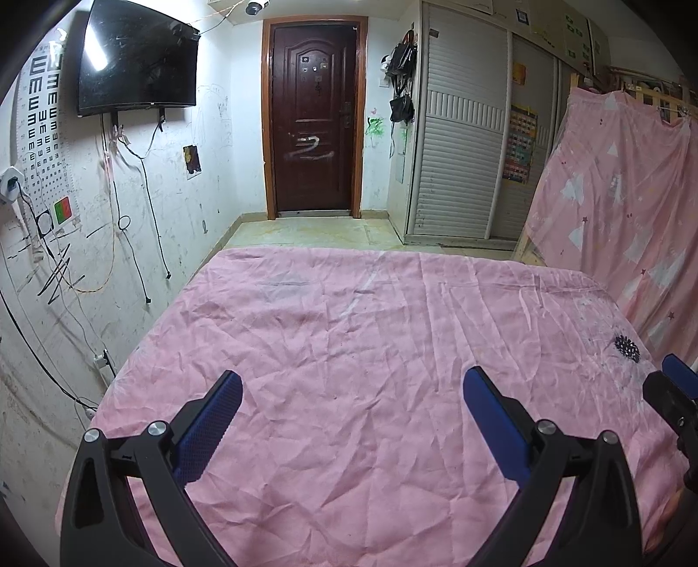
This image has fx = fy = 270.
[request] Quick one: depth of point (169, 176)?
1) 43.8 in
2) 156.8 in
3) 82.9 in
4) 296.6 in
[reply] 1) 43.8 in
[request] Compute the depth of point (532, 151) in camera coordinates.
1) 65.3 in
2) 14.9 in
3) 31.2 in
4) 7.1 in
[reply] 1) 65.3 in
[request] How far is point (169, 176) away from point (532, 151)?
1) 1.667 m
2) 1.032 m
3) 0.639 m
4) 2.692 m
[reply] 4) 2.692 m
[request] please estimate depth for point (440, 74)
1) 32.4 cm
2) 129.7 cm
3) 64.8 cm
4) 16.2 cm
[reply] 2) 129.7 cm
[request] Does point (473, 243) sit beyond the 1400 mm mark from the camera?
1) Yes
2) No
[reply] 1) Yes
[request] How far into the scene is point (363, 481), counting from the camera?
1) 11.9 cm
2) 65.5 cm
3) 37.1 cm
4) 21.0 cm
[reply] 1) 11.9 cm
